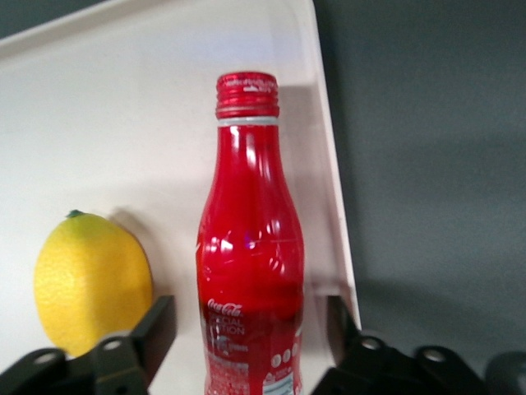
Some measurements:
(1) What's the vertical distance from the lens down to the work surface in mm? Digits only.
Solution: 174
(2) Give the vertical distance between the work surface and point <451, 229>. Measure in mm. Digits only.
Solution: 0
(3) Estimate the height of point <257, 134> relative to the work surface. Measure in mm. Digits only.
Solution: 43
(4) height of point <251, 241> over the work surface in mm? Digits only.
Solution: 52
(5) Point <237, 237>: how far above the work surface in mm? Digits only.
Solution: 53
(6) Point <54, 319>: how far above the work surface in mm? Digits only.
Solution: 61
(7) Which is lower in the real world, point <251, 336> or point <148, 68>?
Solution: point <148, 68>
